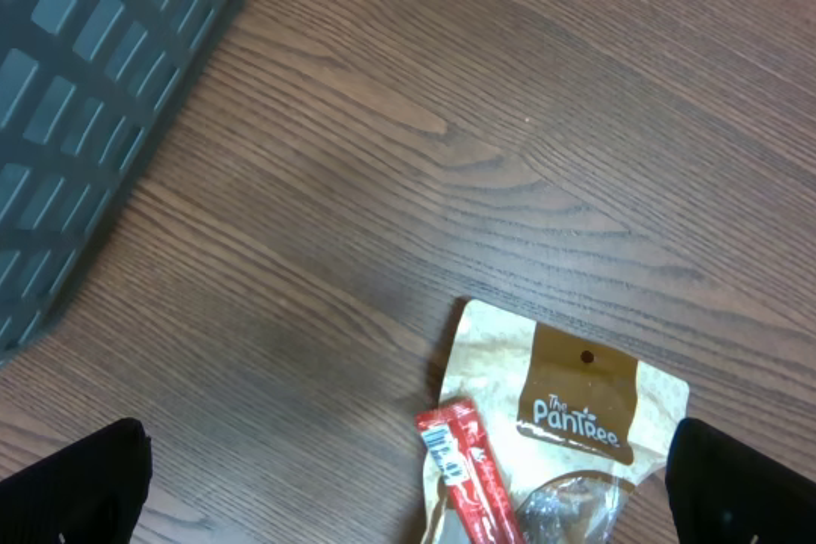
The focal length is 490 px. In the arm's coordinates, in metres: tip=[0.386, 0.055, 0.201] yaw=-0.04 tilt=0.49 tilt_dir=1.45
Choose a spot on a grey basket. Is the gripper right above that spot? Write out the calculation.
Grey basket: pixel (55, 77)
Going straight down, the gripper lands at: (383, 338)
Error right in the image ~ -0.119 m
Error up in the image ~ 0.103 m
Image right, in the arm's axes = (cos(yaw), sin(yaw)) = (cos(-0.04), sin(-0.04)) = (0.999, -0.040)
Image up, in the arm's axes = (-sin(yaw), cos(yaw)) = (0.040, 0.999)
Move = error right * image right + error up * image up = -0.119 * (0.999, -0.040) + 0.103 * (0.040, 0.999) = (-0.115, 0.108) m
Goal = tip + move = (0.386, 0.055) + (-0.115, 0.108) = (0.271, 0.163) m
Length of the move = sqrt((-0.115)**2 + 0.108**2) = 0.158 m
Lined up (within 0.02 m)? 0.158 >= 0.02, so no
